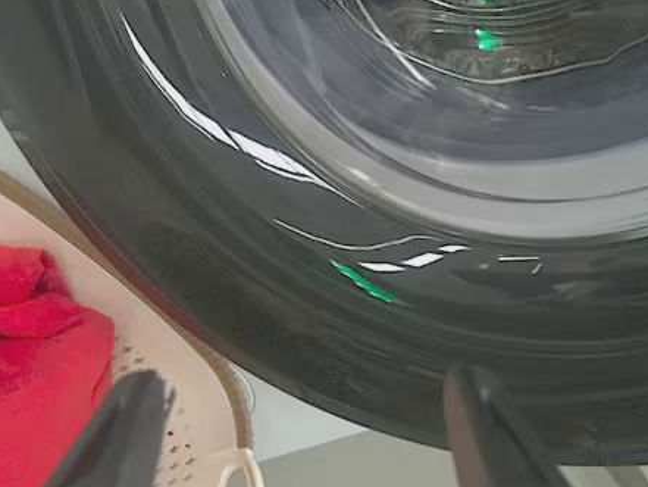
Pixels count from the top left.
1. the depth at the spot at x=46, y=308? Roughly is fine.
Somewhere near 449 mm.
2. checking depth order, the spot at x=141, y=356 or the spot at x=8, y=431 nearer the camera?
The nearer one is the spot at x=8, y=431.
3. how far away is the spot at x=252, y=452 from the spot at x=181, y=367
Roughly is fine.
Close to 91 mm.
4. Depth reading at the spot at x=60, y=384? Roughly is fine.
That's 421 mm.
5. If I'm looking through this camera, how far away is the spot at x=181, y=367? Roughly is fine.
It's 513 mm away.
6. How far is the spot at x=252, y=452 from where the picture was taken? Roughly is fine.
I'd estimate 540 mm.
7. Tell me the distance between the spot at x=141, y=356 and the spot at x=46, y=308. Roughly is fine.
About 81 mm, straight-line.
